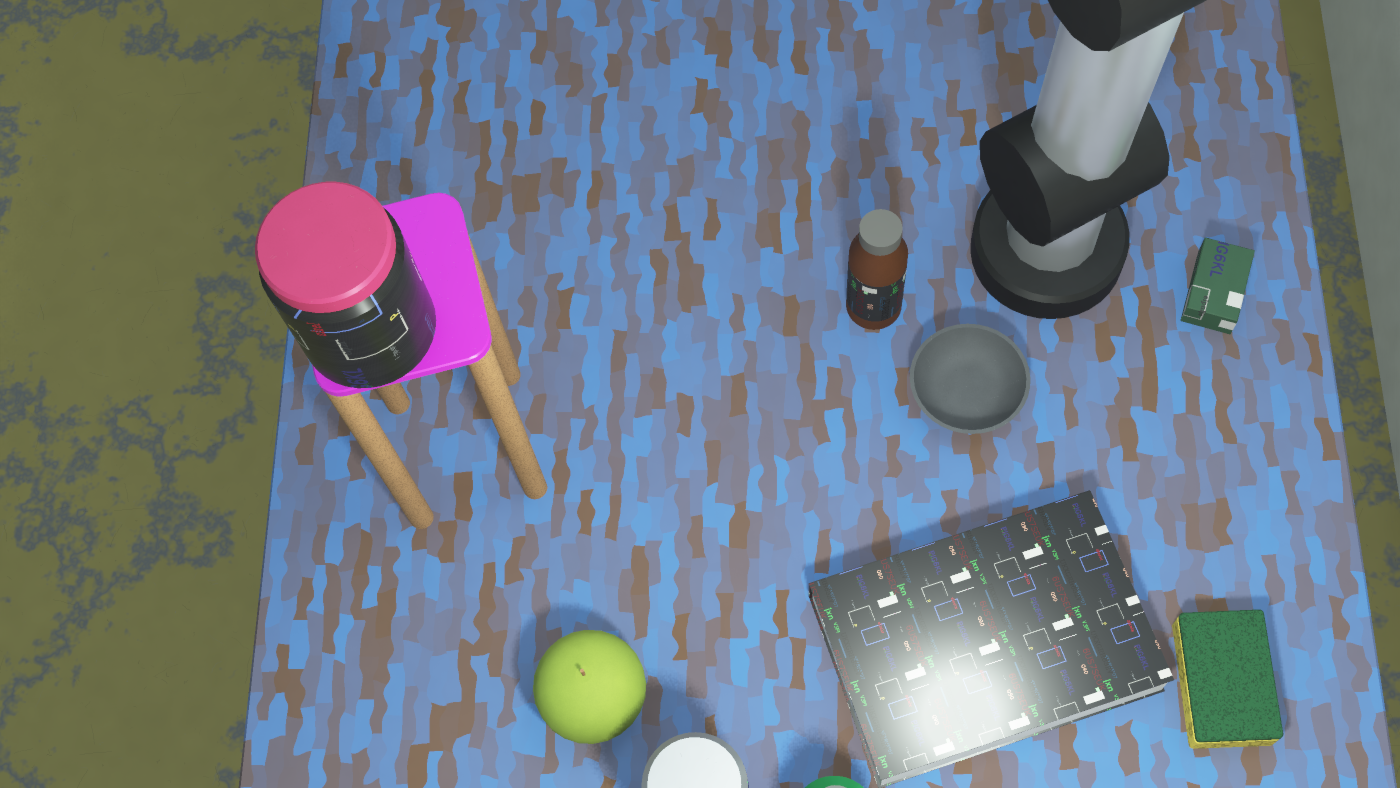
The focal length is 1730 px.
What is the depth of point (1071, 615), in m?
1.18
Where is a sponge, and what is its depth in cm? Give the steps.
Position in the image: (1227, 679)
Edge pixels: (1218, 611), (1236, 746)
Size in the image = sqrt((1236 - 1218)^2 + (746 - 611)^2) = 136 px
Real size ≈ 9.2 cm
Depth = focal length * real size / size in the image = 1730 * 9.2 / 136 = 117.0 cm
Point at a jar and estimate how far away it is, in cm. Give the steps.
Position in the image: (345, 284)
Edge pixels: (281, 317), (410, 252)
Size in the image = sqrt((410 - 281)^2 + (317 - 252)^2) = 144 px
Real size ≈ 7.8 cm
Depth = focal length * real size / size in the image = 1730 * 7.8 / 144 = 93.7 cm
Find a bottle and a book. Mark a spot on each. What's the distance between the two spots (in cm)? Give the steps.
Bottle: pixel (876, 271), depth ≈ 122.7 cm
Book: pixel (987, 638), depth ≈ 118.1 cm
Gap across the image ≈ 26.4 cm
Depth gap = 122.7 - 118.1 = 4.6 cm
Total distance = sqrt(gap across the image^2 + depth gap^2) = sqrt(26.4^2 + 4.6^2) = 26.8 cm
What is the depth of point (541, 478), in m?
1.25
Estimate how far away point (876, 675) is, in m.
1.18
